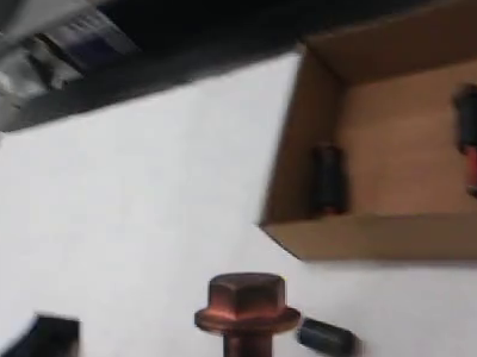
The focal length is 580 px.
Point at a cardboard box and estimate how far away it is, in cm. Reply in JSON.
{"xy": [395, 236], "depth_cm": 32.9}
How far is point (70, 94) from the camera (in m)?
0.750
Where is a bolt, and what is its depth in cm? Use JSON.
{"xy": [246, 321], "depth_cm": 10.0}
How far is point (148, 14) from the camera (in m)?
0.651
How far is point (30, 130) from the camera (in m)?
0.759
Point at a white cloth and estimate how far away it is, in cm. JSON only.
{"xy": [158, 213], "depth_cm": 52.1}
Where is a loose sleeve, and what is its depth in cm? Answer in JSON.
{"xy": [326, 338], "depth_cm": 34.6}
